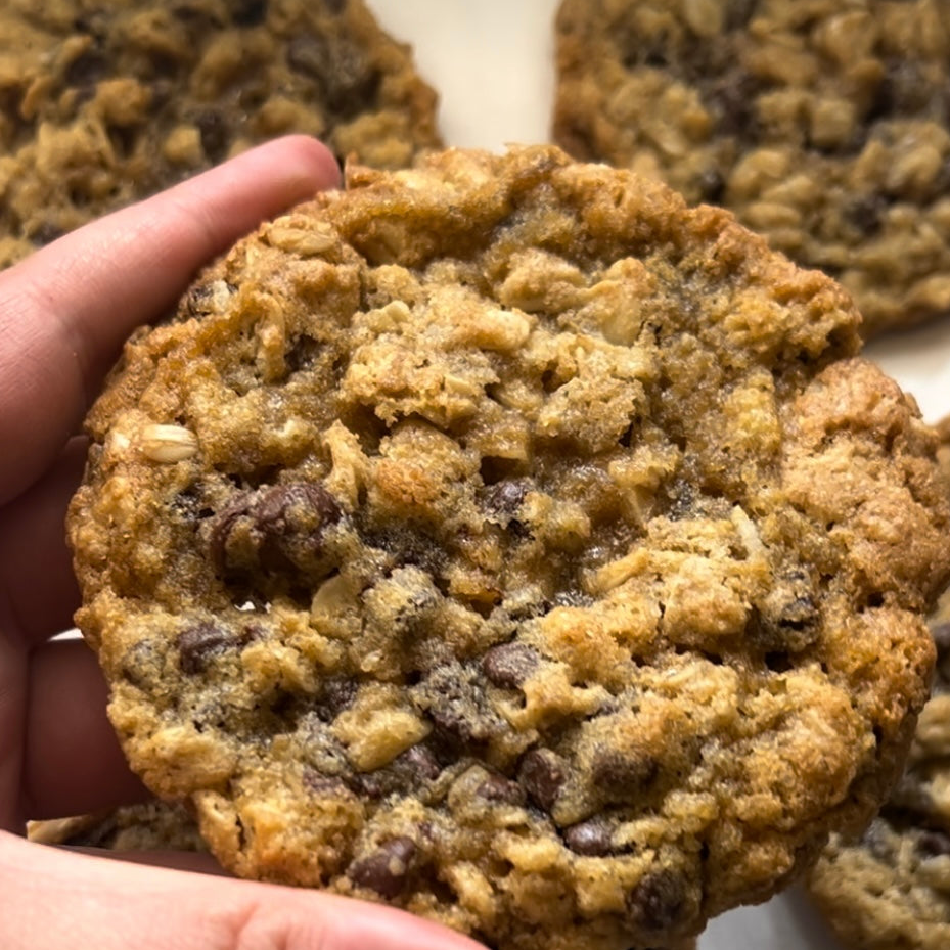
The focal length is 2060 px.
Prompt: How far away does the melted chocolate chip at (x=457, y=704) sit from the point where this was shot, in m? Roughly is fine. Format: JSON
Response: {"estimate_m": 0.22}

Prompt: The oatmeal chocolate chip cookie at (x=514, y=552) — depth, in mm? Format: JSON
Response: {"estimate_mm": 226}

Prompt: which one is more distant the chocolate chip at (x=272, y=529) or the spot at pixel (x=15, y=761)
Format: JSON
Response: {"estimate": "spot at pixel (x=15, y=761)"}

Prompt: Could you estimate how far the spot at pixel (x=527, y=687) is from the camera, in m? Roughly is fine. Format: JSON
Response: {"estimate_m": 0.22}

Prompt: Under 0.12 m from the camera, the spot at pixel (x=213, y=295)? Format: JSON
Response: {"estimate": false}

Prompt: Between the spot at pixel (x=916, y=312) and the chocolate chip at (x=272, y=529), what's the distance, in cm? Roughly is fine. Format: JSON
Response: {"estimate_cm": 14}

